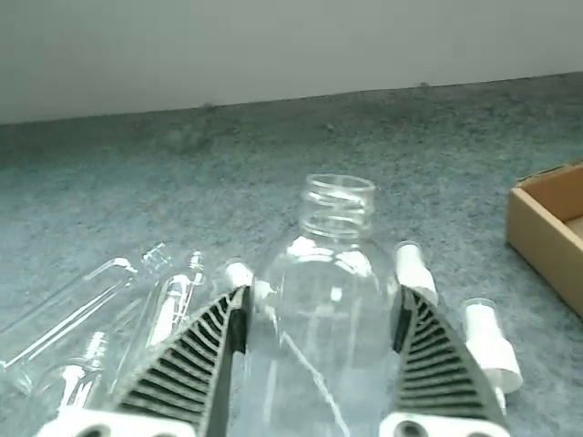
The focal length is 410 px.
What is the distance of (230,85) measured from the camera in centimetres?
47.3

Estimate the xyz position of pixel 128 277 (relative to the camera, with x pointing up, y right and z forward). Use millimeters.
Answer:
(-42, -125, 298)

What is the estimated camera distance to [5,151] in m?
0.519

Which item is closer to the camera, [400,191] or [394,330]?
[394,330]

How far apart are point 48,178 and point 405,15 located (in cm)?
39.8

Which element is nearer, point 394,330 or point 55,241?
point 394,330

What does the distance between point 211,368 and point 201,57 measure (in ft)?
1.426

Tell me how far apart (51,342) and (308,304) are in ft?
0.779

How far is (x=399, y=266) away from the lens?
23.8cm

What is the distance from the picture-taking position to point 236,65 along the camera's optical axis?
0.455 metres

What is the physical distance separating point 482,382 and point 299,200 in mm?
246

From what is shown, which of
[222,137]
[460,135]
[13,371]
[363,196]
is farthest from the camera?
[222,137]

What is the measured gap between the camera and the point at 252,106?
473 millimetres

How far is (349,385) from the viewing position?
106 millimetres

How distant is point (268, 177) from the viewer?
1.174ft

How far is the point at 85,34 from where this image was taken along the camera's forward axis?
1.539 feet

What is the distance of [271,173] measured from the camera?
36.0 cm

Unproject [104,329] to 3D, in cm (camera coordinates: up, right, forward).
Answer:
(-7.1, -12.7, 26.5)

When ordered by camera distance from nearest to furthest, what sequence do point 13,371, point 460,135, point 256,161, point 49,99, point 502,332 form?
point 502,332
point 13,371
point 460,135
point 256,161
point 49,99

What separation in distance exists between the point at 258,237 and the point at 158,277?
0.248 ft

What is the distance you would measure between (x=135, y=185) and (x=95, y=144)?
0.132 m

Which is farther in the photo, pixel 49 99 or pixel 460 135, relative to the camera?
pixel 49 99

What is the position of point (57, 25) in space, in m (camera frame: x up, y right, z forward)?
(0.222, -0.278, 0.468)
